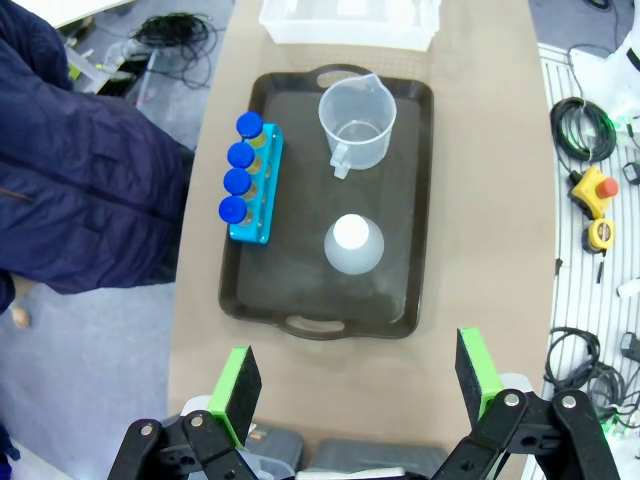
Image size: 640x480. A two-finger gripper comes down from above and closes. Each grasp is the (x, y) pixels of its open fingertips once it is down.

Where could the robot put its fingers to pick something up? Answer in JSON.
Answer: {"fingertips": [[325, 149], [395, 142]]}

